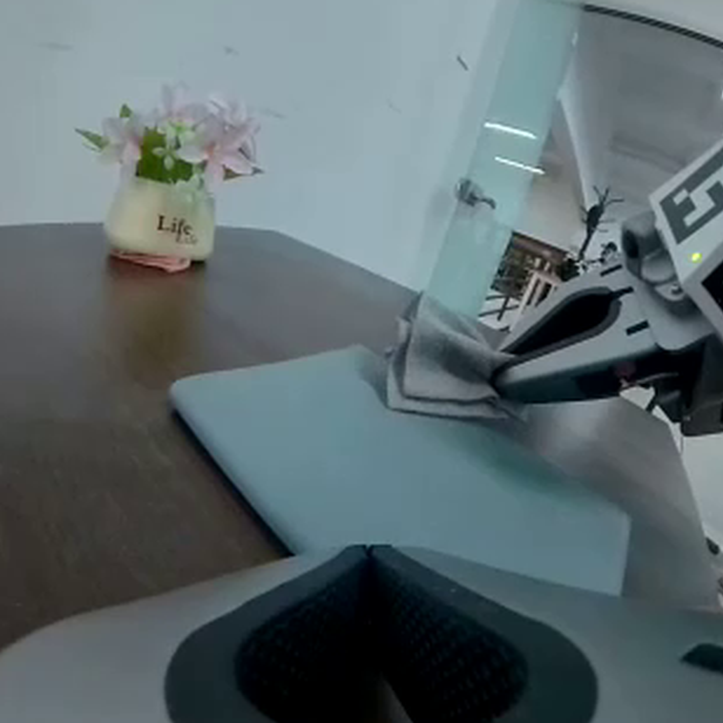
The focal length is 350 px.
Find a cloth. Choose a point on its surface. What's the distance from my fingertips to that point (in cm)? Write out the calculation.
Where the fingertips would meet: pixel (393, 542), depth: about 11.0 cm
Cloth: pixel (444, 357), depth: about 21.8 cm
Forward = object depth - fingertip depth = 21.8 - 11.0 = 10.8 cm
Right of the fingertips: about 3.9 cm
Down from the fingertips: about -6.7 cm
Total distance = sqrt(forward^2 + right^2 + down^2) = sqrt(10.8^2 + 3.9^2 + (-6.7)^2) = 13.3 cm
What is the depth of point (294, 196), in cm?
75.3
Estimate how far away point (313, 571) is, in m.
0.092
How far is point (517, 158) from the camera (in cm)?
144.6
